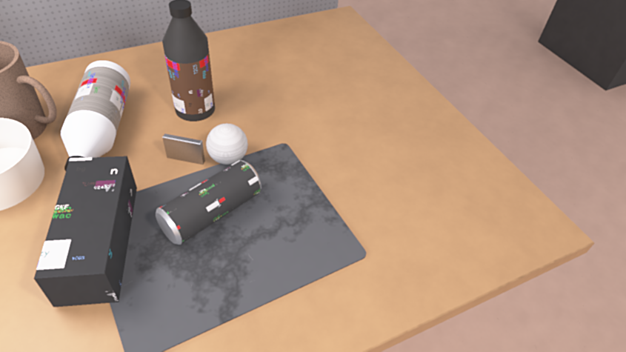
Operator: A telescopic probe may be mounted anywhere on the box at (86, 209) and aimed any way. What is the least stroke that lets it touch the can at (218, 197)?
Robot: 37 millimeters
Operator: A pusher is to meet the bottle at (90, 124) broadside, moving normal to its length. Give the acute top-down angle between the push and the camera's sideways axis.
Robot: 8°
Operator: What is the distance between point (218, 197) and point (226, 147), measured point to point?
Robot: 91 millimeters
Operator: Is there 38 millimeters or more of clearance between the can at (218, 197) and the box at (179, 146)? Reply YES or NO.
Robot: YES
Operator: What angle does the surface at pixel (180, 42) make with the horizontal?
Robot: 62°
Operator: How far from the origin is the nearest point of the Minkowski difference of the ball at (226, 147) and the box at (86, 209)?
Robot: 106 millimeters
